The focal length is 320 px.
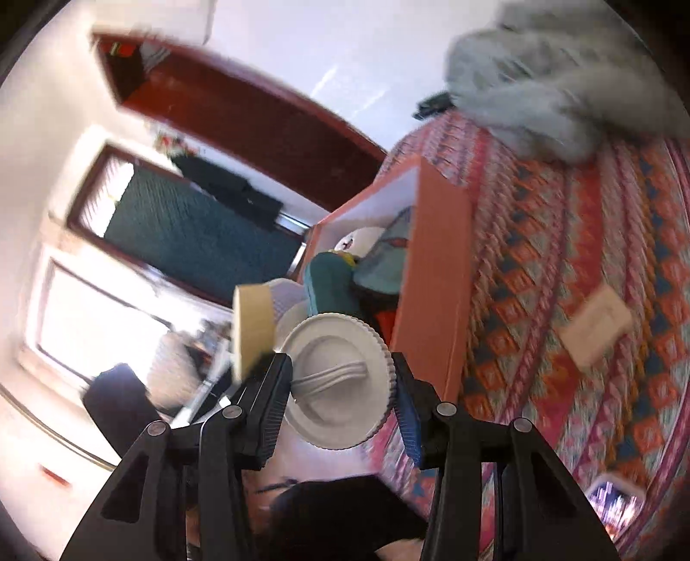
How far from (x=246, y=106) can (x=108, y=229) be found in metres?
1.548

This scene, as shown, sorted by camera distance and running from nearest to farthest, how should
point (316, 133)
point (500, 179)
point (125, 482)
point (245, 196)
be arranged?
1. point (125, 482)
2. point (500, 179)
3. point (316, 133)
4. point (245, 196)

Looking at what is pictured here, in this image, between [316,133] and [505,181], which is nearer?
[505,181]

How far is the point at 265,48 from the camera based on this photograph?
78.4 cm

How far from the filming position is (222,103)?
1441 mm

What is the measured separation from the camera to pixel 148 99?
1276 millimetres

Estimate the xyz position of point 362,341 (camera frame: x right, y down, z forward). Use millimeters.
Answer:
(4, 13, 94)

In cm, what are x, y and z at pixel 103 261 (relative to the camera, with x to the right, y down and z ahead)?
(-218.8, -34.2, 215.9)

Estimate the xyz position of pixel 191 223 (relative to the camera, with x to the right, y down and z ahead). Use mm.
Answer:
(-1230, -600, 2189)

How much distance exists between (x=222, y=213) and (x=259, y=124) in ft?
2.942

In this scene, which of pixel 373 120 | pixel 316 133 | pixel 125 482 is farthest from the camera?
pixel 316 133

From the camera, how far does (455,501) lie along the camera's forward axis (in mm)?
47

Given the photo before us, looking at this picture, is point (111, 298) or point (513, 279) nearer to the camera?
point (513, 279)

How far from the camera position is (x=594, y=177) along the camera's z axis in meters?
0.306

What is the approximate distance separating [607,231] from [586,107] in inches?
6.24

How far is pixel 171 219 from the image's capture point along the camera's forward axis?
2.128 metres

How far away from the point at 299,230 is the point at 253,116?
1.145 m

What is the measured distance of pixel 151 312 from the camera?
2.439 metres

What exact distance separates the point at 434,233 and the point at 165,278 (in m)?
2.431

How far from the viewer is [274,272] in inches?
99.03

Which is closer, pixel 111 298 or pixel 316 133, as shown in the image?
pixel 316 133

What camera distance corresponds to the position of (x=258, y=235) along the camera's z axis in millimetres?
2386

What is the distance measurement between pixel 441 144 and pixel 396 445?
0.663 metres
